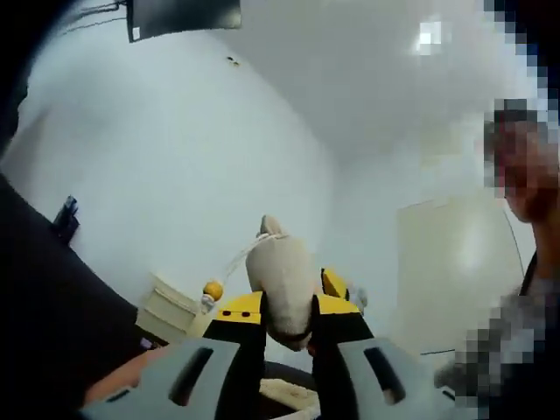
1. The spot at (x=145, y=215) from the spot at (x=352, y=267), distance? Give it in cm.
96.6
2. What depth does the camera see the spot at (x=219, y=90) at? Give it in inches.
37.1
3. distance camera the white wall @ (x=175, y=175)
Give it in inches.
26.2
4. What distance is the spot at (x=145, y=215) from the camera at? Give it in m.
0.541
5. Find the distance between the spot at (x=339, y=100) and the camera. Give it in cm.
132.7
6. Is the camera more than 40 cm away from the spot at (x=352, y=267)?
Yep.
